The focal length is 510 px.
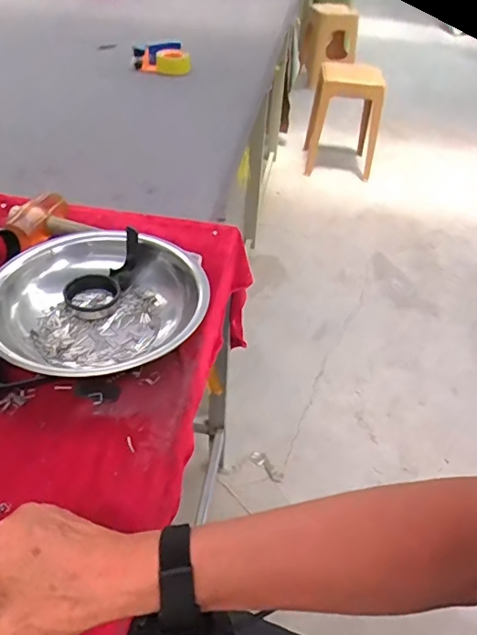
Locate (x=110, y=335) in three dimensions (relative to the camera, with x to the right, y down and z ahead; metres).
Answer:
(-0.161, 0.022, 0.642)

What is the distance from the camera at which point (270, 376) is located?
1600mm

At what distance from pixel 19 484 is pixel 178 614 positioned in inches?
8.42

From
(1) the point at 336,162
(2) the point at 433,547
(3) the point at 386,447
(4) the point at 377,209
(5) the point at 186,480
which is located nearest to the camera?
(2) the point at 433,547

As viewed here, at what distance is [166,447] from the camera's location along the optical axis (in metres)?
0.533

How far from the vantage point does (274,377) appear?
5.268 feet

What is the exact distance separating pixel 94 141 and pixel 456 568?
5.511ft

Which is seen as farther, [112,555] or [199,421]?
[199,421]

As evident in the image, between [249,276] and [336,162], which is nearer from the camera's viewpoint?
[249,276]

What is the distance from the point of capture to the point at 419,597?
0.341 metres

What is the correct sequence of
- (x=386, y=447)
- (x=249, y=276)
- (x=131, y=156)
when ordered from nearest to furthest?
(x=249, y=276)
(x=386, y=447)
(x=131, y=156)

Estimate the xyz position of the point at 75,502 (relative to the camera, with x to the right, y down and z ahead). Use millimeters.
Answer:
(-151, 171, 473)

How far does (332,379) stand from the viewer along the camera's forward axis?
5.158ft

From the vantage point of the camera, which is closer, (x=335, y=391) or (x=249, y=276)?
(x=249, y=276)

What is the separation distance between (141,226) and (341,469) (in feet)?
3.047

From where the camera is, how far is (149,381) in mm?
589

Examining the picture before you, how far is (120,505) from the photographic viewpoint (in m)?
0.483

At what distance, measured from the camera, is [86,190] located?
180.1 centimetres

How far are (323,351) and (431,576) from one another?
1.481 m

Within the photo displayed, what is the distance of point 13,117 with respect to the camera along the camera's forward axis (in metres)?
1.771

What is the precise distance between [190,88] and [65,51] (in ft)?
1.538

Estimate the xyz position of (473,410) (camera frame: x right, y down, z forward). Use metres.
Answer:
(0.789, 0.311, 1.711)

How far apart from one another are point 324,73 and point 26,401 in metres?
1.940
